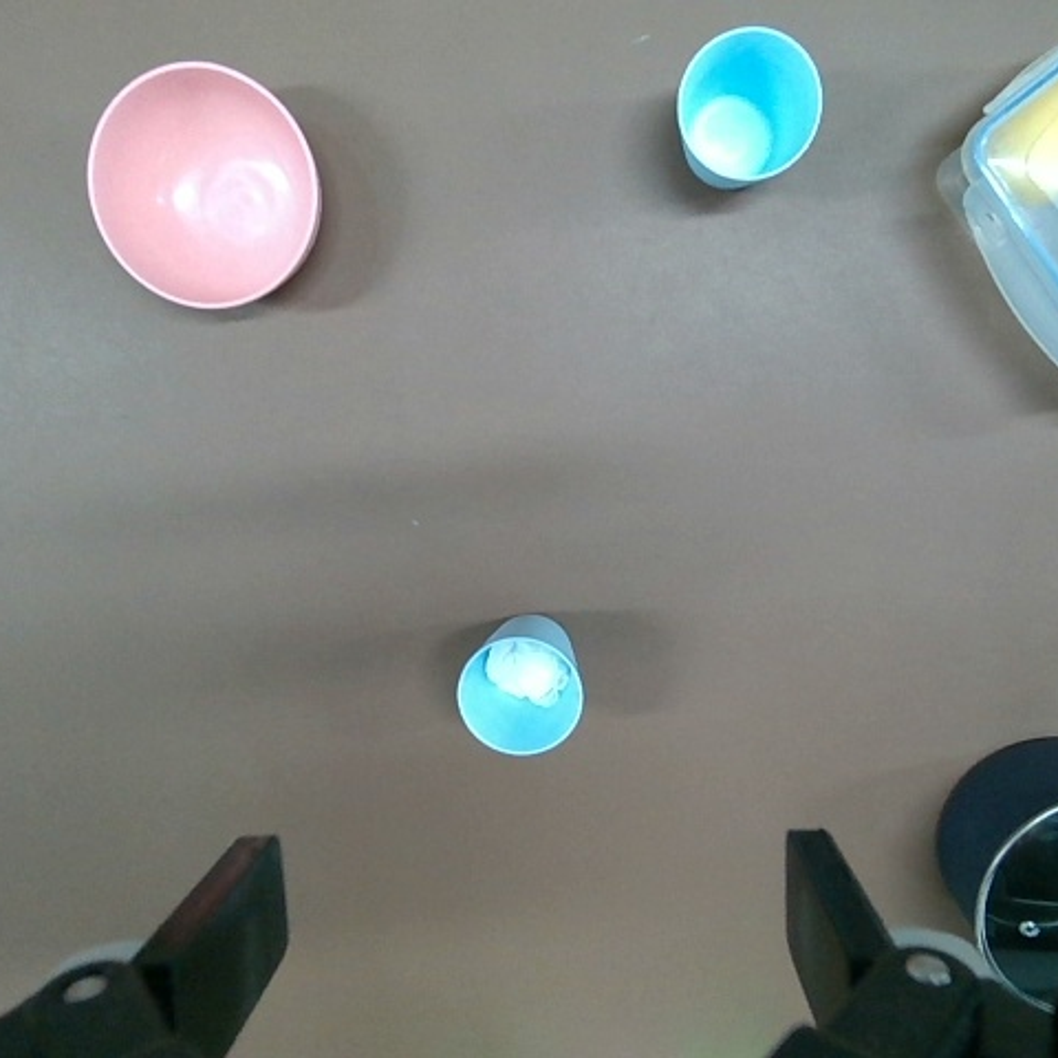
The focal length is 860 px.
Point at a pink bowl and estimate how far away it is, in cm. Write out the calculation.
Pixel: (203, 181)
Opposite edges: (102, 235), (304, 135)
Size in pixels = √((304 − 102)² + (235 − 135)²) = 225 px
Real size ≈ 13.3 cm
Depth = focal length × real size ÷ size in pixels = 860 × 13.3 ÷ 225 = 50.8 cm
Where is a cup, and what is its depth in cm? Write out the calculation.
Pixel: (752, 89)
Opposite edges: (680, 127), (818, 81)
Size in pixels = √((818 − 680)² + (127 − 81)²) = 145 px
Real size ≈ 8.2 cm
Depth = focal length × real size ÷ size in pixels = 860 × 8.2 ÷ 145 = 48.6 cm
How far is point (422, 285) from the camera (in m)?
0.54
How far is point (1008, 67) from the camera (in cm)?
50.7
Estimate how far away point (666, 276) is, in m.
0.54
